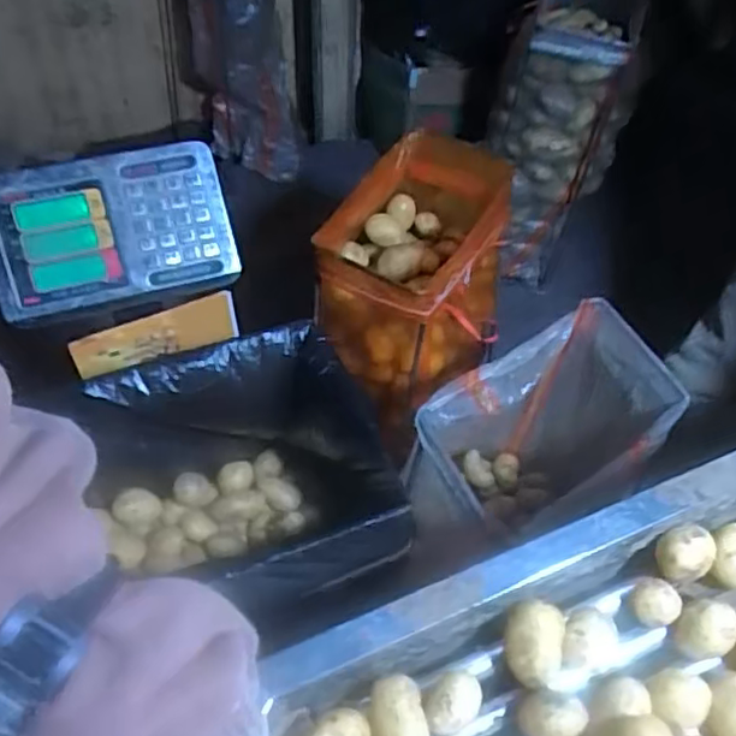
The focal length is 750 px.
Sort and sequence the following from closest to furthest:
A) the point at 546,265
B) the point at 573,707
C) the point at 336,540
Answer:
the point at 573,707
the point at 336,540
the point at 546,265

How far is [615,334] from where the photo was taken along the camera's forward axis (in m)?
0.877

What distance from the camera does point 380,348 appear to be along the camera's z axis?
3.430ft

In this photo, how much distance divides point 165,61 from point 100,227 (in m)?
1.448

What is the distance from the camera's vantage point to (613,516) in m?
0.504

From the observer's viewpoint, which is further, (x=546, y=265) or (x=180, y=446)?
(x=546, y=265)

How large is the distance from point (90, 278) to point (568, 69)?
0.910 meters

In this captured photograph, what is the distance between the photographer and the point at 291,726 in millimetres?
488

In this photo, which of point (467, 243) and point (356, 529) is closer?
point (356, 529)

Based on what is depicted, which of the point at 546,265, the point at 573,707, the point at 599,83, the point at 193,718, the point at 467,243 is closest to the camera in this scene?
the point at 193,718

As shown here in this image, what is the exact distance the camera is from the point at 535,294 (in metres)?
1.787

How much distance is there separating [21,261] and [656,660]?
735 mm

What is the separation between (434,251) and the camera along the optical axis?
1123 millimetres

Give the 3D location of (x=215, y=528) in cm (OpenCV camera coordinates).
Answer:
(-17.9, 18.9, 88.7)

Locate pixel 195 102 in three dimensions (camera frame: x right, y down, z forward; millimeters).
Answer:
(-497, -766, 2190)

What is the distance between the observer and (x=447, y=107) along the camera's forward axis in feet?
5.857

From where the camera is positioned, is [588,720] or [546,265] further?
[546,265]

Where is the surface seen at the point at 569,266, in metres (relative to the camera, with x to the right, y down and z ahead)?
(0.479, -0.242, 1.760)

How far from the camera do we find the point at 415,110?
5.953 ft

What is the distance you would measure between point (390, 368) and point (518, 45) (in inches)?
29.28

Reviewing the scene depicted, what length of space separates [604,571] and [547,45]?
1.037 meters

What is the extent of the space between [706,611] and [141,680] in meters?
0.367

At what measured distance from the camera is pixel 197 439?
0.848 m
